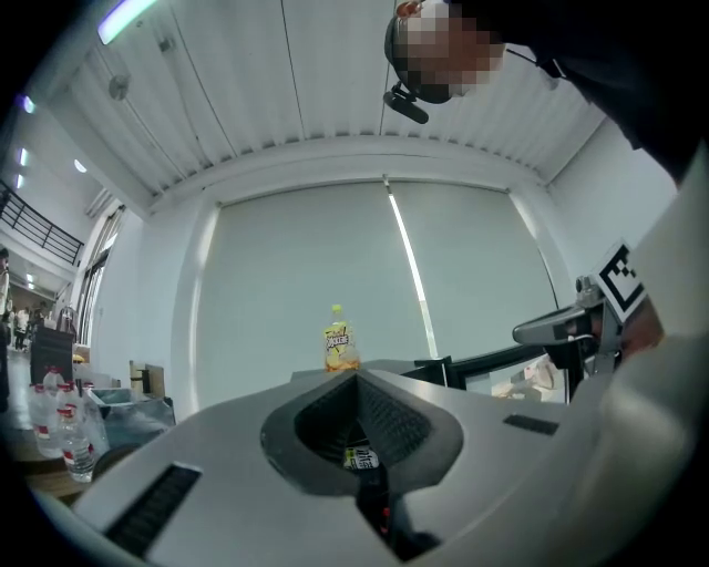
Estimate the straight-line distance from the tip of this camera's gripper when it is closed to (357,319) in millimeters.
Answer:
1089

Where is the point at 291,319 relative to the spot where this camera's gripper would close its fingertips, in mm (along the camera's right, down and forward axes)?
(-476, 204, 1060)

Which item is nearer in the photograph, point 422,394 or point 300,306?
point 422,394

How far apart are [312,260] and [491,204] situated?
2.190 meters

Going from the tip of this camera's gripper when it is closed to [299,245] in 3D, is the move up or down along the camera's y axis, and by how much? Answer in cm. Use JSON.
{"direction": "up", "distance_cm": 38.9}

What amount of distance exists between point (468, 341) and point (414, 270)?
0.709 meters

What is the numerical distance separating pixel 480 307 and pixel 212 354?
223.9 cm

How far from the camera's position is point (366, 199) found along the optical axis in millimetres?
1552

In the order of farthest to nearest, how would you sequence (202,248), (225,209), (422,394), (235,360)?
1. (225,209)
2. (202,248)
3. (235,360)
4. (422,394)

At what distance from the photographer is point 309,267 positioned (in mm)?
1307

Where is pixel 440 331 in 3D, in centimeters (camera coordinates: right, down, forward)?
(63.4, 35.6, 115.7)

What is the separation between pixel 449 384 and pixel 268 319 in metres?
1.203

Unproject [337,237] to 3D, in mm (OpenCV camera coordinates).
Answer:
(-159, -403, 1401)

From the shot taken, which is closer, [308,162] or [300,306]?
[300,306]

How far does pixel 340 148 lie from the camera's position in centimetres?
142.0

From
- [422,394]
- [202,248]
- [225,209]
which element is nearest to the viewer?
[422,394]

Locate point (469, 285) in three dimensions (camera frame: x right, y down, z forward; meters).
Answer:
(0.969, 0.007, 1.277)

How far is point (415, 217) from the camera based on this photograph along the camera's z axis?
58.47 inches

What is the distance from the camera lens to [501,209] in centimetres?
160.3

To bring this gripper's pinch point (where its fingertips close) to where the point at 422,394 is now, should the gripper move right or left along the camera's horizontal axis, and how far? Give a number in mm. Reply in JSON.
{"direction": "right", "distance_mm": 24}

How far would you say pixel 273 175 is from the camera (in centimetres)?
147.9

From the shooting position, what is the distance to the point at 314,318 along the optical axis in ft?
3.857

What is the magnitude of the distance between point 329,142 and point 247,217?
3.820ft

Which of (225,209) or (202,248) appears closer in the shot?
(202,248)

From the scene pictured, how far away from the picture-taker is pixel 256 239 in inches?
54.93

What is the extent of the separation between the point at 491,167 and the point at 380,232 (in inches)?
74.52

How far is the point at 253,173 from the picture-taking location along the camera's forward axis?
142.7cm
